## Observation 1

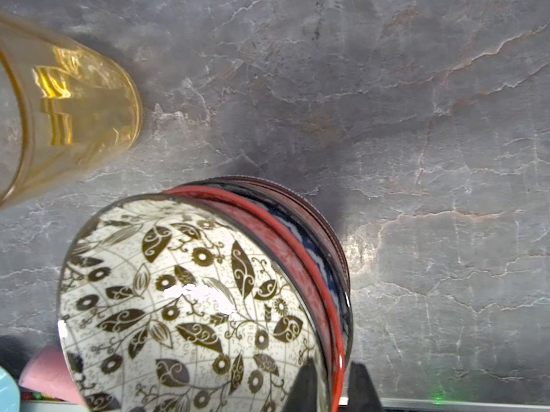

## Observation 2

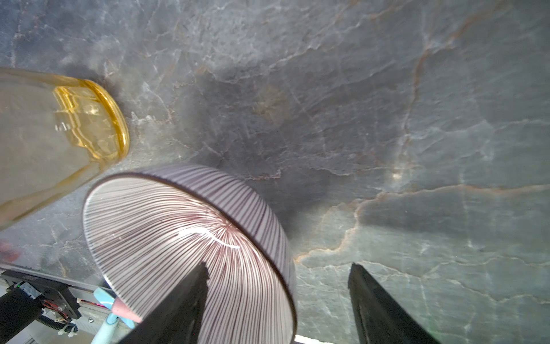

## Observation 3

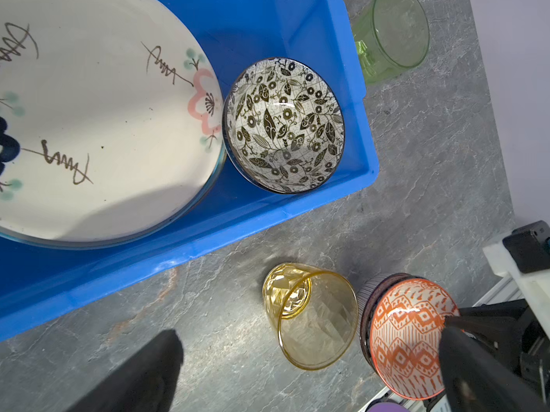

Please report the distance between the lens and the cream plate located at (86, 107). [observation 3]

The cream plate located at (86, 107) sits about 233 mm away.

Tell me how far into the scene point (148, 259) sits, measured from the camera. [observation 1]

The depth is 161 mm.

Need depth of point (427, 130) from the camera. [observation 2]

The depth is 89 mm.

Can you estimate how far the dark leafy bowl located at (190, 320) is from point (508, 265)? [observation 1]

Estimated: 204 mm.

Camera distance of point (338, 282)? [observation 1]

The depth is 128 mm.

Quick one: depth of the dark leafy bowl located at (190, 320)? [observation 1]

I'd say 174 mm.

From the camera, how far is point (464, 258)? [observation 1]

Roughly 205 mm.

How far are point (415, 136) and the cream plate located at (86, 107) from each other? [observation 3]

About 410 mm apart.

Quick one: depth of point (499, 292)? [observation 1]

About 205 mm from the camera.

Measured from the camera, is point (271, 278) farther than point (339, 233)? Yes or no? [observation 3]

No.

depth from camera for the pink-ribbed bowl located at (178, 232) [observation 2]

Roughly 131 mm from the viewpoint.

